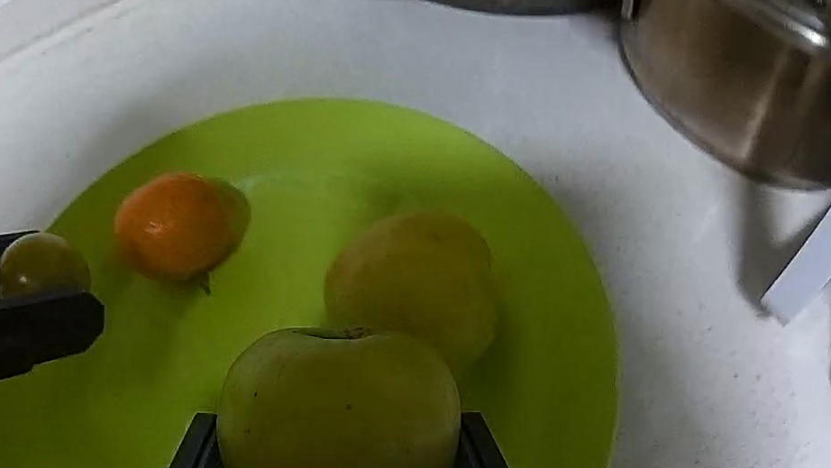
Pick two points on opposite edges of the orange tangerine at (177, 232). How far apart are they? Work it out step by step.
True size ~ 3.8 cm
Opposite edges: (166, 282), (192, 173)
Apparent size = sqrt((192 - 166)**2 + (282 - 173)**2) = 112 px
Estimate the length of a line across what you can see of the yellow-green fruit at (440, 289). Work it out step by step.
True size ~ 4.5 cm
Opposite edges: (343, 249), (498, 314)
Apparent size = sqrt((498 - 343)**2 + (314 - 249)**2) = 168 px
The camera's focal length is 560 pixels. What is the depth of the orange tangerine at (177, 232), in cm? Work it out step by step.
Distance from the camera = focal length * true size / apparent size = 560 * 3.8 / 112 = 19.0 cm
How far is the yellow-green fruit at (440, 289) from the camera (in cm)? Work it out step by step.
Distance from the camera = focal length * true size / apparent size = 560 * 4.5 / 168 = 15.0 cm
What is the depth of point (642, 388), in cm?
15.9
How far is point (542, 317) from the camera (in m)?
0.161
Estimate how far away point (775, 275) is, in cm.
16.9
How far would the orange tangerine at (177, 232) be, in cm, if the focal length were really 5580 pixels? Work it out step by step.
Distance from the camera = focal length * true size / apparent size = 5580 * 3.8 / 112 = 189.3 cm
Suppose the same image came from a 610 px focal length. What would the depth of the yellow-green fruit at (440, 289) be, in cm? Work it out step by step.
Distance from the camera = focal length * true size / apparent size = 610 * 4.5 / 168 = 16.3 cm
